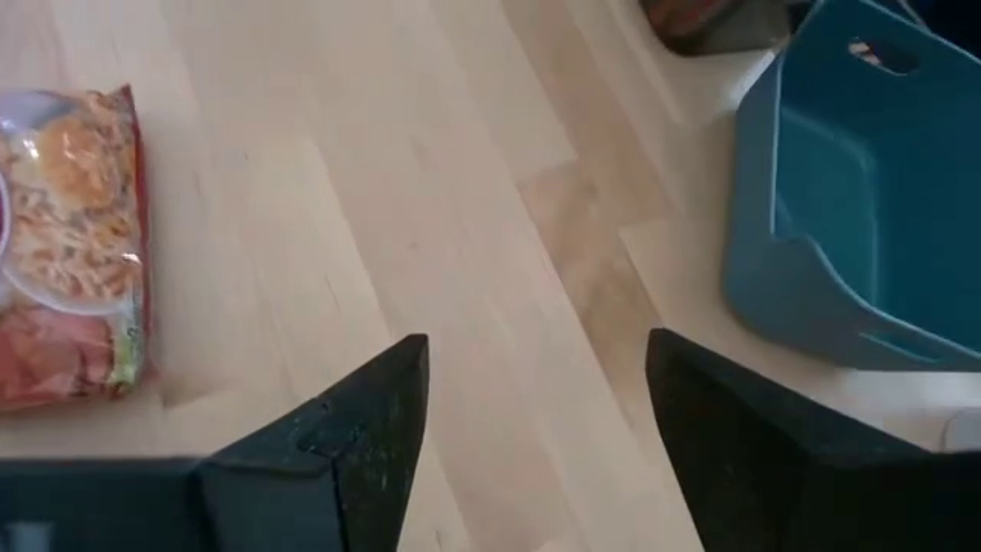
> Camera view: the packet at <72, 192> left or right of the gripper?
left
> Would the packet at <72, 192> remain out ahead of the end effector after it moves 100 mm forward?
no
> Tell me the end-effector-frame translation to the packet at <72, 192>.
left: 164 mm / up: 21 mm / forward: 85 mm
